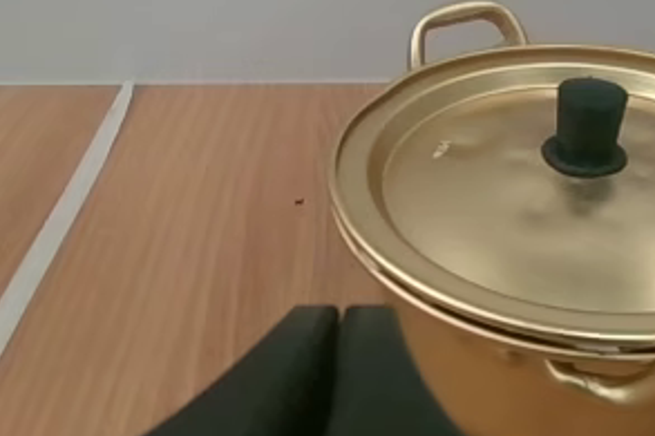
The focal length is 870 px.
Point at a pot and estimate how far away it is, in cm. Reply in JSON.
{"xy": [606, 231], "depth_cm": 25.6}
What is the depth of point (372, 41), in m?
0.486
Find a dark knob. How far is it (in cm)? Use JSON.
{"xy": [582, 150], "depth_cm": 27.6}
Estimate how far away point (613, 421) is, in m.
0.248
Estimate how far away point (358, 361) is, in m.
0.105
